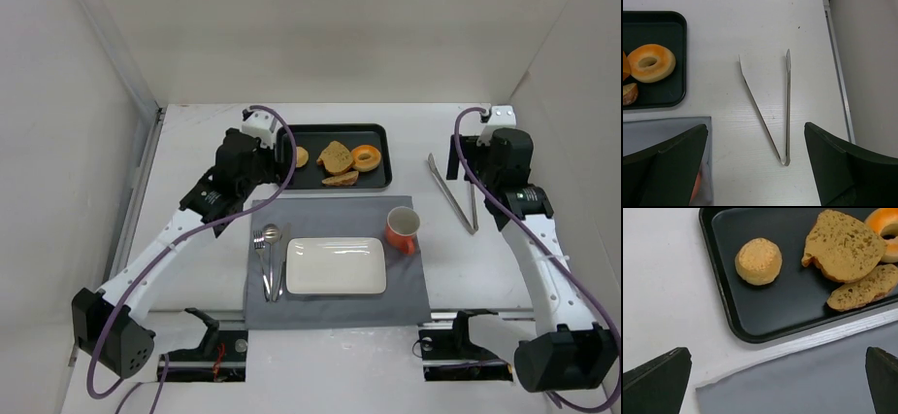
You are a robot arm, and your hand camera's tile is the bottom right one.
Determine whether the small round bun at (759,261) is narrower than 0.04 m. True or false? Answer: false
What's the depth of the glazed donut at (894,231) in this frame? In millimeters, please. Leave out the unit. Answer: 448
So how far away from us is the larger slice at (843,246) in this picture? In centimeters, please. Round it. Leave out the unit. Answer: 42
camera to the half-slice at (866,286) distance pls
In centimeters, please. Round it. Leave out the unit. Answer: 41
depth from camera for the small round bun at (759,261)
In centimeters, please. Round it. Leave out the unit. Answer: 40
